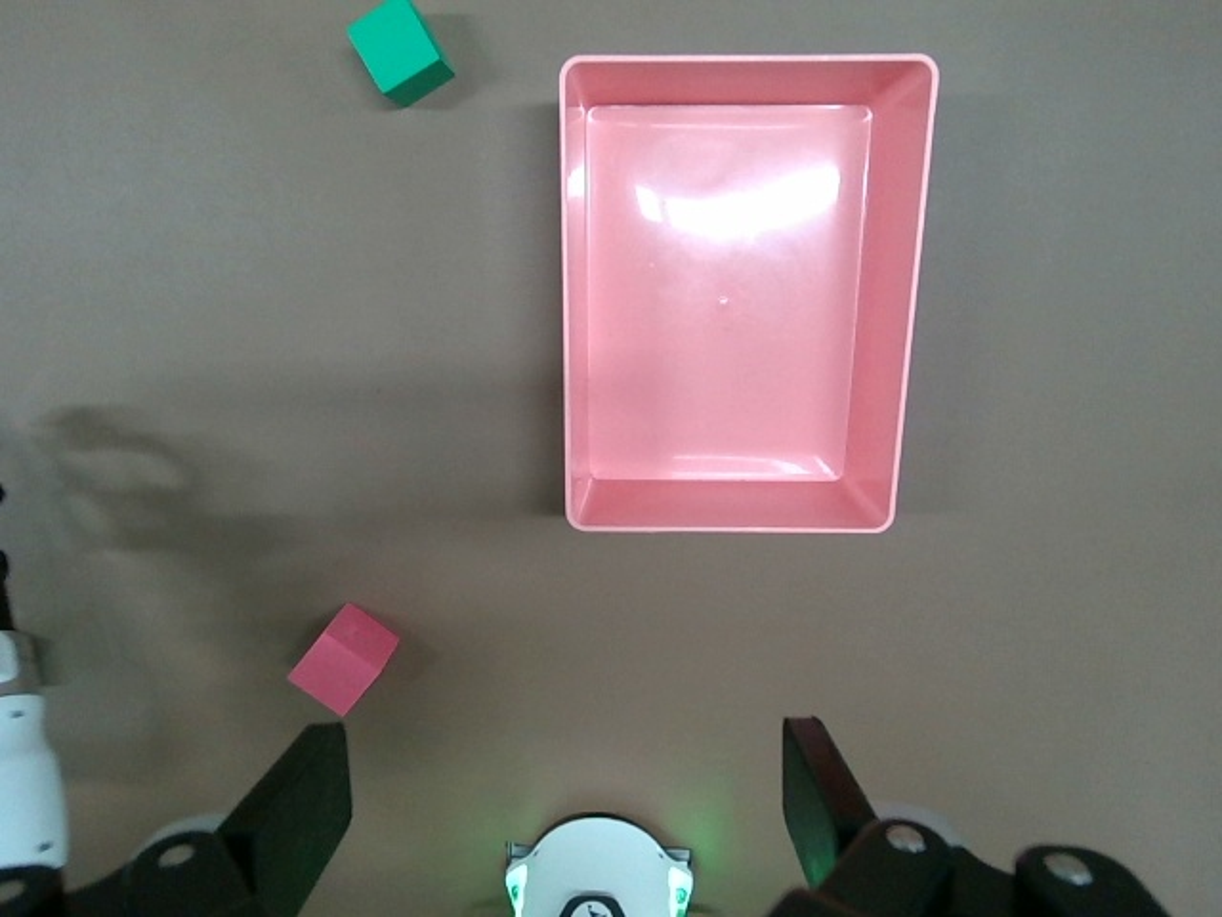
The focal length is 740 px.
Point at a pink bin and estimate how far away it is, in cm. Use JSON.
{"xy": [724, 509], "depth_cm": 58.4}
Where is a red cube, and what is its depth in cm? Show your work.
Pixel: (344, 660)
Opposite edges: (317, 636), (373, 681)
Apparent size = √((373 - 317)² + (681 - 636)²) = 72 px
True size ≈ 6.2 cm
Depth = focal length · true size / apparent size = 740 · 6.2 / 72 = 63.7 cm
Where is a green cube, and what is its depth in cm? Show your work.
Pixel: (400, 50)
Opposite edges: (368, 70), (430, 33)
Apparent size = √((430 - 368)² + (70 - 33)²) = 72 px
True size ≈ 5.1 cm
Depth = focal length · true size / apparent size = 740 · 5.1 / 72 = 52.4 cm
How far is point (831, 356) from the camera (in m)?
0.608
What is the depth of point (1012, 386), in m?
0.612
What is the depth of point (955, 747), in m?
0.708
